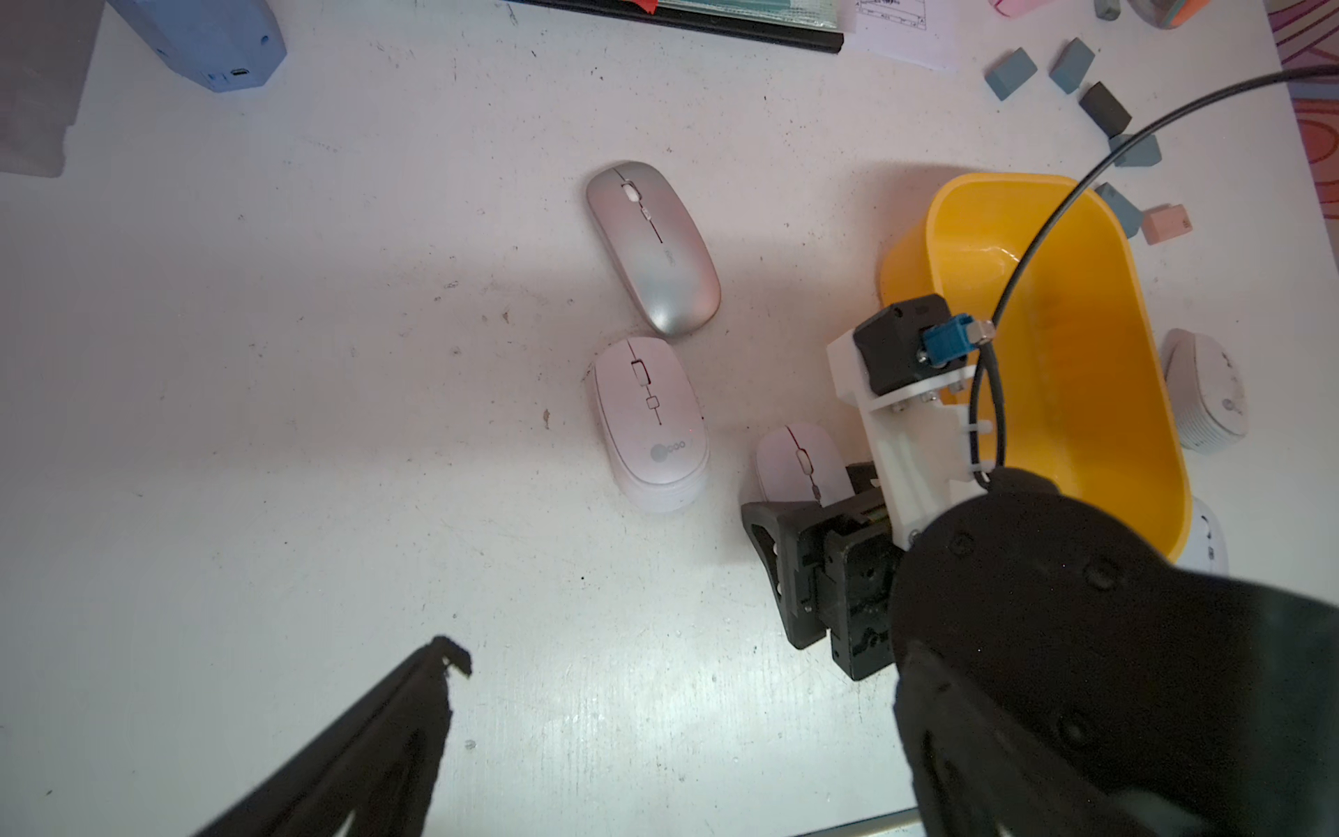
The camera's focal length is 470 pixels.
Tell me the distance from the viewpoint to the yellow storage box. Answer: about 35.4 centimeters
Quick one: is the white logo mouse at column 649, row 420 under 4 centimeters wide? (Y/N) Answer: N
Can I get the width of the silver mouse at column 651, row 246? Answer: about 5.8 centimeters
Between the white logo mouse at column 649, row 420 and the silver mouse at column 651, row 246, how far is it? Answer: about 10.8 centimeters
